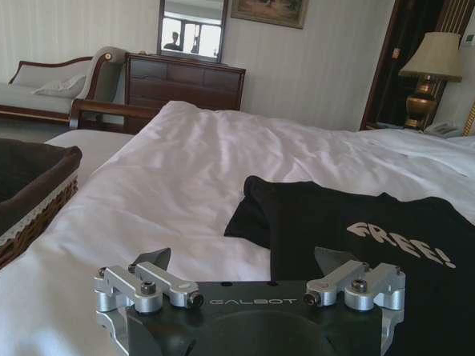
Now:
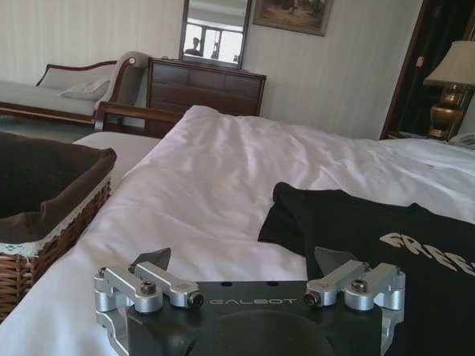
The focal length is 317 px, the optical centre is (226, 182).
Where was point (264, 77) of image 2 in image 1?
[244, 70]
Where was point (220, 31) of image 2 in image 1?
[200, 25]
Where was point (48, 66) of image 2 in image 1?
[21, 63]
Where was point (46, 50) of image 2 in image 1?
[18, 47]
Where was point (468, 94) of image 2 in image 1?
[441, 84]
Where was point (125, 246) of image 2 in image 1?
[80, 247]
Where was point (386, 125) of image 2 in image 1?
[365, 116]
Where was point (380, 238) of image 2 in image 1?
[347, 229]
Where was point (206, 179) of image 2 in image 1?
[176, 175]
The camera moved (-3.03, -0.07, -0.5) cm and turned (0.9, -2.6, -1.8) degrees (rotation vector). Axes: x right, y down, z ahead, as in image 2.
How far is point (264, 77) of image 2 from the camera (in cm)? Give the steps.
Same point in image 1: (244, 70)
Lens distortion: small
Without the rotation = (244, 70) rotated by (-0.9, 2.6, 1.8) degrees = (262, 76)
Disparity in x = 262 - 264 = -2 px, too small to triangulate
Depth by eye ~ 302.1 cm
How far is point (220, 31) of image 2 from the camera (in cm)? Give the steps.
Same point in image 1: (200, 25)
Lens distortion: small
Without the rotation = (200, 25) rotated by (-0.9, 2.6, 1.8) degrees = (219, 31)
Disparity in x = 219 - 220 = -1 px, too small to triangulate
Depth by eye ~ 327.1 cm
